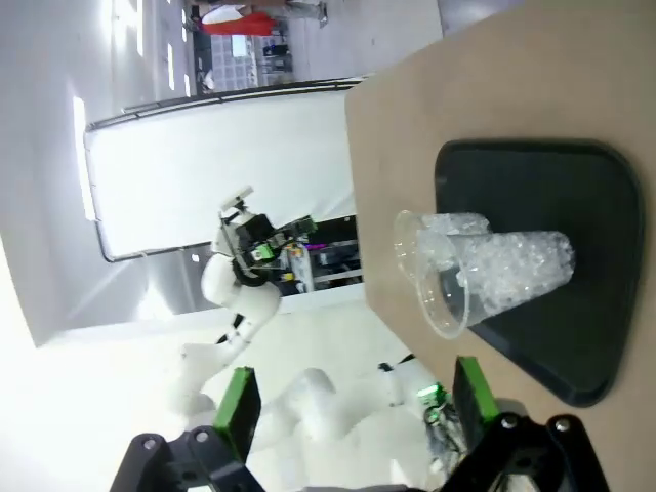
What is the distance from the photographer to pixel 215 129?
2134 mm

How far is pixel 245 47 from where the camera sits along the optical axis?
19.747 ft

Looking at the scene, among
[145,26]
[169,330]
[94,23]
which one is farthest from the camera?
[145,26]

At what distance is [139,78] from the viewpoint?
13.641 ft

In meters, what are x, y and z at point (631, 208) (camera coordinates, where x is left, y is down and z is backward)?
(-0.249, -0.040, -0.225)

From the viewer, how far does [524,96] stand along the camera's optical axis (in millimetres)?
324

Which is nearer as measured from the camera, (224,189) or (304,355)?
(304,355)

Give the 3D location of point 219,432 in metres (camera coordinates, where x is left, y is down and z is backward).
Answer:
(0.033, 0.054, -0.100)

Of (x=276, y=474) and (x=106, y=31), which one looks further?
(x=106, y=31)

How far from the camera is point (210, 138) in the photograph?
2141mm

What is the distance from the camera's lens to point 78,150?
2.52 metres

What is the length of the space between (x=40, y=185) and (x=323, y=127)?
2.04 metres

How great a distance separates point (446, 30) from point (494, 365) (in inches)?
72.41

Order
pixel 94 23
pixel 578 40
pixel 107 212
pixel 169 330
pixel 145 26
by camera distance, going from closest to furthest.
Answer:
1. pixel 578 40
2. pixel 169 330
3. pixel 107 212
4. pixel 94 23
5. pixel 145 26

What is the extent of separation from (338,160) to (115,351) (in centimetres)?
177.8

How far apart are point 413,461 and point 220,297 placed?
2.37 meters

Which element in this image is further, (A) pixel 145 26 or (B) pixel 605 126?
(A) pixel 145 26

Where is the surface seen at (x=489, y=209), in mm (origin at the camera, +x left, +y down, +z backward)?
(-203, -60, -428)

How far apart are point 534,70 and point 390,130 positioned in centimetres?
39.2

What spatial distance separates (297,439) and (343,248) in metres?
1.95

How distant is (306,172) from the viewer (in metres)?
2.29

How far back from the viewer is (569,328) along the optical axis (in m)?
0.32

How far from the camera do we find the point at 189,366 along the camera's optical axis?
73.7 cm
